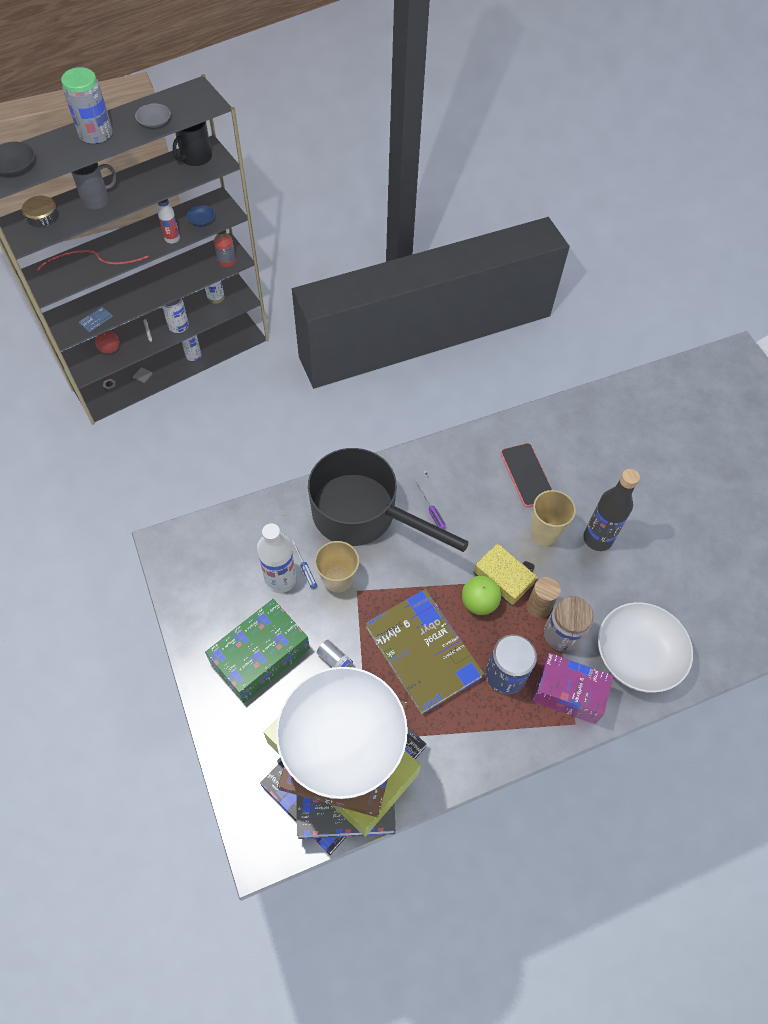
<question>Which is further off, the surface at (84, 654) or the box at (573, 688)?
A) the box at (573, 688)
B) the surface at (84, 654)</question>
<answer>B</answer>
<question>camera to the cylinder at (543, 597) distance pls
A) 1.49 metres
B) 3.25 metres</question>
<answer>A</answer>
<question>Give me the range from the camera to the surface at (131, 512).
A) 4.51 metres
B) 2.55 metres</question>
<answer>B</answer>
